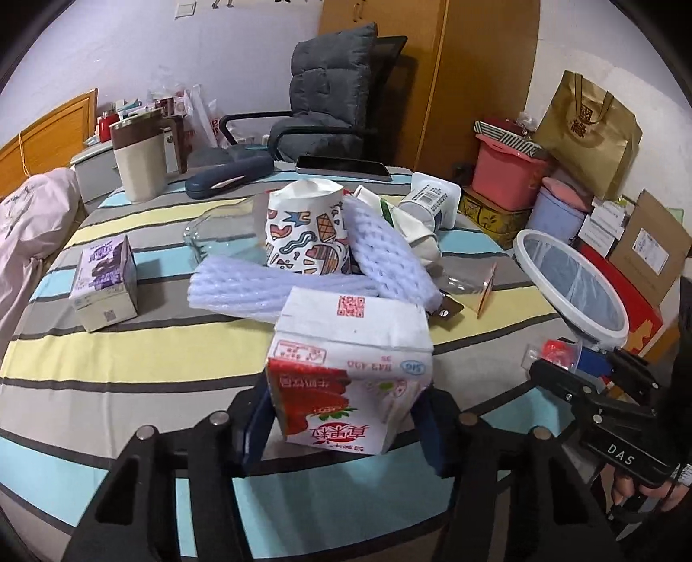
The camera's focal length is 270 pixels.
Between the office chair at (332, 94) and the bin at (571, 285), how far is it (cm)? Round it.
My estimate is 67 centimeters.
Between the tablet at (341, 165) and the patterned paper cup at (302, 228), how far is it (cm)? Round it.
My estimate is 32 centimeters.
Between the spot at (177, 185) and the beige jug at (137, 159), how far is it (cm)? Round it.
My estimate is 9 centimeters.
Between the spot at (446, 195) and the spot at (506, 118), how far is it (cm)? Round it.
My estimate is 79 centimeters.
